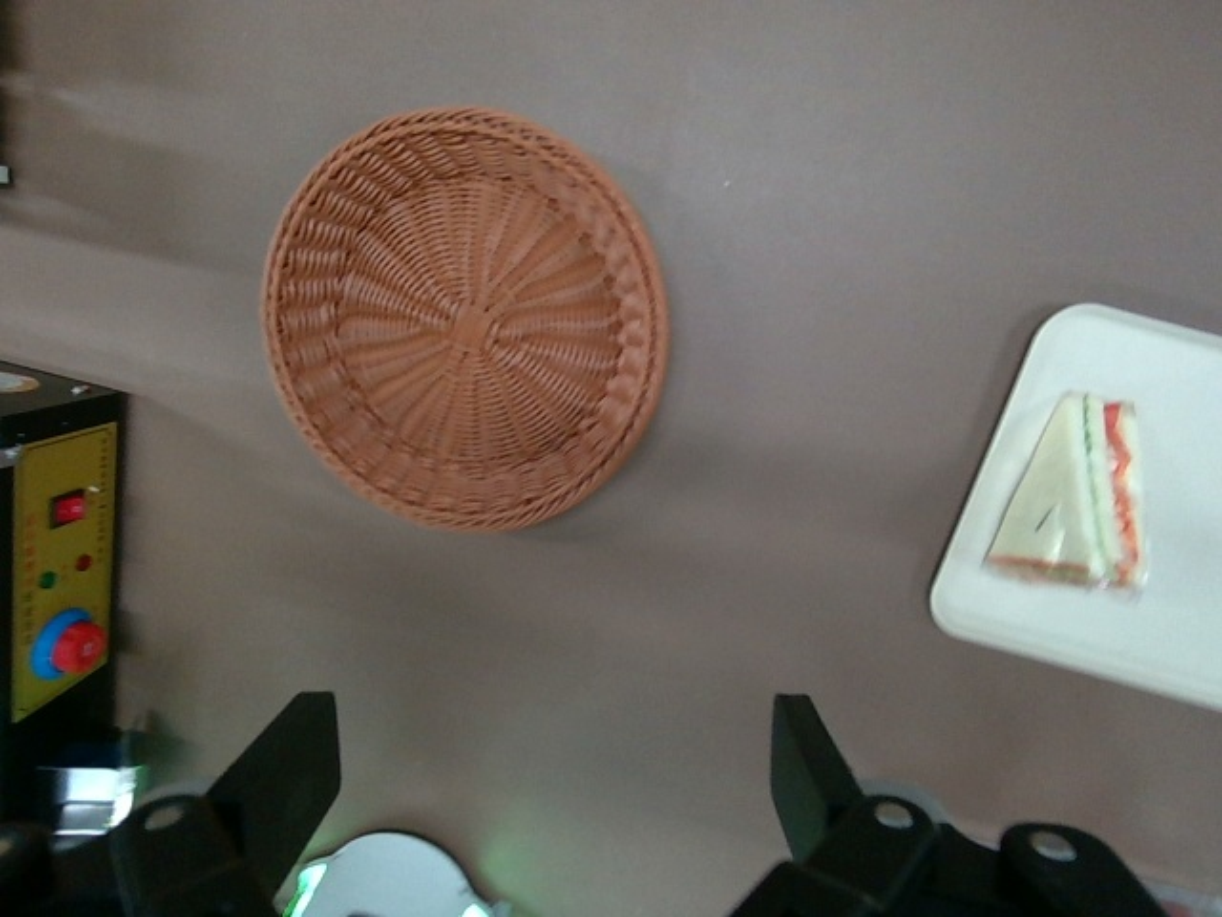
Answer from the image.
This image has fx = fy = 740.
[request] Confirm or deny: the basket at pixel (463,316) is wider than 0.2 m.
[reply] Yes
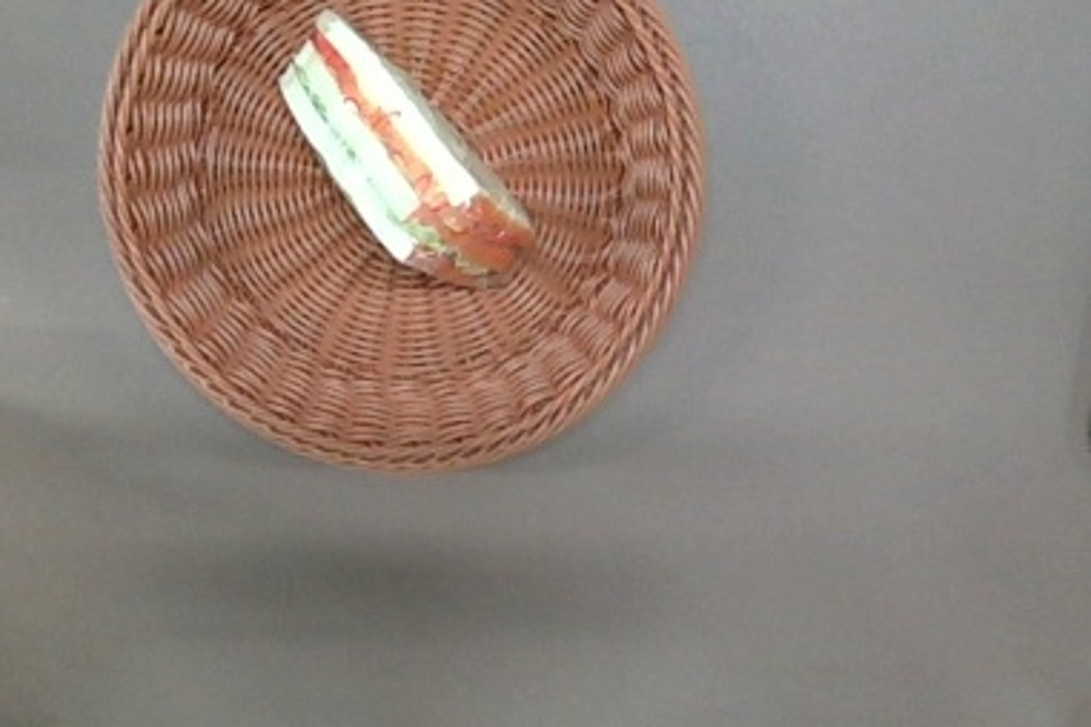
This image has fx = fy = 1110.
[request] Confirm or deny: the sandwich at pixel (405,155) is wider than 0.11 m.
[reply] No
